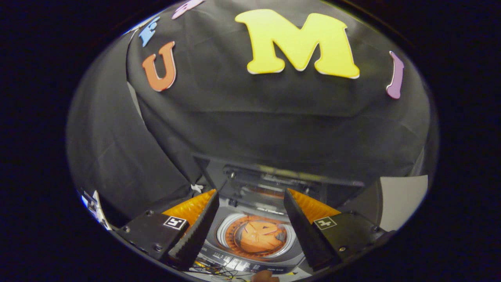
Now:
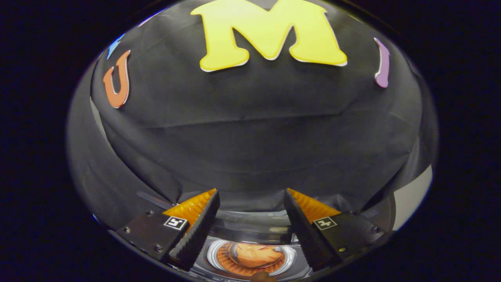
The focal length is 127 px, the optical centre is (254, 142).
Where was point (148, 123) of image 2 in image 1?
[189, 107]
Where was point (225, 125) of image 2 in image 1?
[259, 116]
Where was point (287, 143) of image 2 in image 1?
[307, 137]
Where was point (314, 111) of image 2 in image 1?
[331, 112]
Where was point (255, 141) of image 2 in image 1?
[282, 131]
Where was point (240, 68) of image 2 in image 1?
[277, 74]
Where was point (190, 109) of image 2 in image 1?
[232, 99]
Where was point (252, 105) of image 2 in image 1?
[283, 103]
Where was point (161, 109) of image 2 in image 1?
[204, 96]
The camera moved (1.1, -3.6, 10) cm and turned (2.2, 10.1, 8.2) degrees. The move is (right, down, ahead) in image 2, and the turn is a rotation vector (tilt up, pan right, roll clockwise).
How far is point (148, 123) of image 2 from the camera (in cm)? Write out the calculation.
Same point in image 1: (189, 107)
Lens distortion: too large to triangulate
Estimated depth ≈ 41.3 cm
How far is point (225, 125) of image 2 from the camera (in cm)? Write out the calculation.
Same point in image 1: (259, 116)
Lens distortion: too large to triangulate
Estimated depth ≈ 39.6 cm
